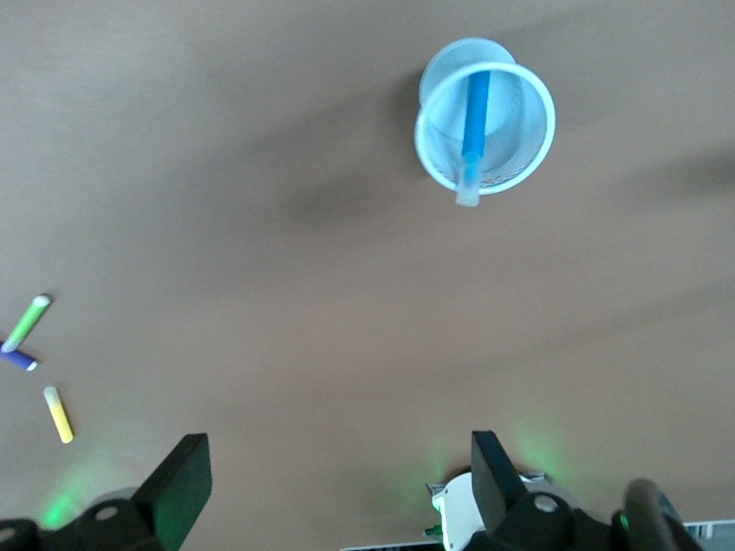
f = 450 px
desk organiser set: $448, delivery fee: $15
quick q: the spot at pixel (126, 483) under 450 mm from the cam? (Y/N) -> N
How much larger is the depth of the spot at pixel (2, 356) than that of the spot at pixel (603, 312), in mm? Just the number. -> 135
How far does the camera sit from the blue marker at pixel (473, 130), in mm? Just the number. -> 321
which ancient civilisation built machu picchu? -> the inca
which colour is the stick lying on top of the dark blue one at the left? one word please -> green
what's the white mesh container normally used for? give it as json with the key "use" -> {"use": "holding pens and other small items"}
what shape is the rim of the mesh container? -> round, like a circle
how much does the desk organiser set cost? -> the desk organiser set costs $448.
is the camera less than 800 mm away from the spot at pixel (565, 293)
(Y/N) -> Y
